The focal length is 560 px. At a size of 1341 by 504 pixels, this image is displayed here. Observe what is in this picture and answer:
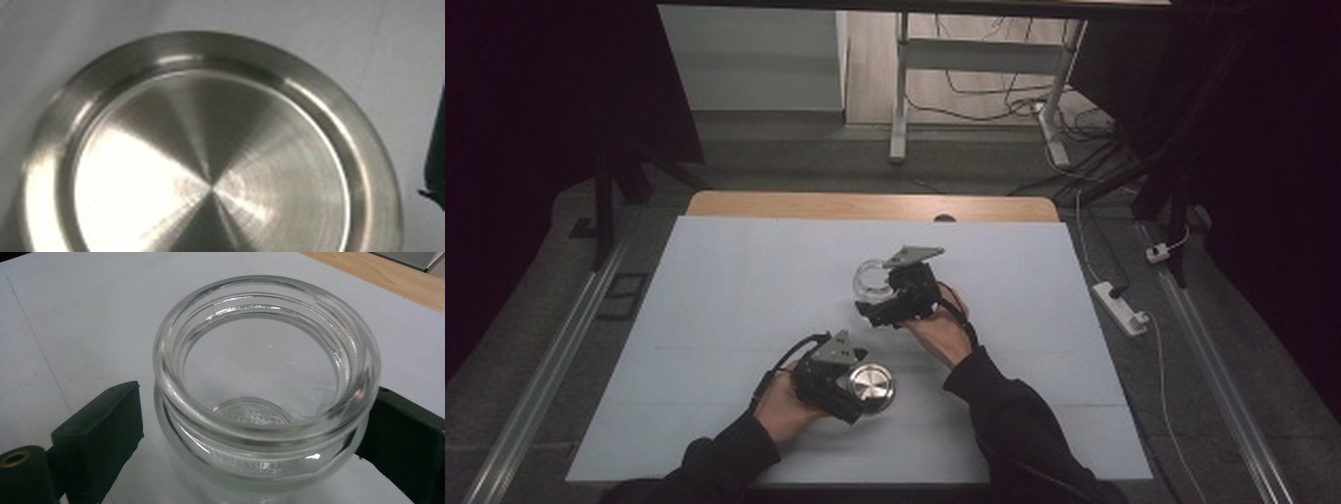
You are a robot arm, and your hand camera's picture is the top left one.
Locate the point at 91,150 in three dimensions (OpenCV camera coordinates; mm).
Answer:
(-25, 5, 104)

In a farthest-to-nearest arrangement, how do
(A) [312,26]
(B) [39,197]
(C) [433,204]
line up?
(A) [312,26] → (C) [433,204] → (B) [39,197]

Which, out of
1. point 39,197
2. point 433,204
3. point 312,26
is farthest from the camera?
point 312,26

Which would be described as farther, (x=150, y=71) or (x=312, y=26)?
(x=312, y=26)

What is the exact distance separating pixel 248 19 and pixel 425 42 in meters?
0.05

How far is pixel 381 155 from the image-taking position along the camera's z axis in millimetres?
115

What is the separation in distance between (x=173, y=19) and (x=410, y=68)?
0.06 m

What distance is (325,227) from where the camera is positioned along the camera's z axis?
105 millimetres

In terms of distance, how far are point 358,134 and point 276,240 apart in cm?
3.0

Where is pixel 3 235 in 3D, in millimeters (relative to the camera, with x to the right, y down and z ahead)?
(-45, 23, 111)

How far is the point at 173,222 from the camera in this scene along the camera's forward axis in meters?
0.10

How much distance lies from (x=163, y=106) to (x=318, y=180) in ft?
0.11

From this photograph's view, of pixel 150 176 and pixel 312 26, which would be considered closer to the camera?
pixel 150 176

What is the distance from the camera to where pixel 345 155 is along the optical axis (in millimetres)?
113

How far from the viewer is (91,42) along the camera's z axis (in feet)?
0.46

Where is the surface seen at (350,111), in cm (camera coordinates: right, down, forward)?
(2.6, -0.3, 11.9)

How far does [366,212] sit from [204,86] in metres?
0.04

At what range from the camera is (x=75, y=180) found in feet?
0.33

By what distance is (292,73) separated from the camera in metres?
0.12

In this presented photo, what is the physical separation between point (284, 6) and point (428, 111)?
47 mm

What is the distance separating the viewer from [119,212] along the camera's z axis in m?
0.10

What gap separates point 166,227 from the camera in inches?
3.91
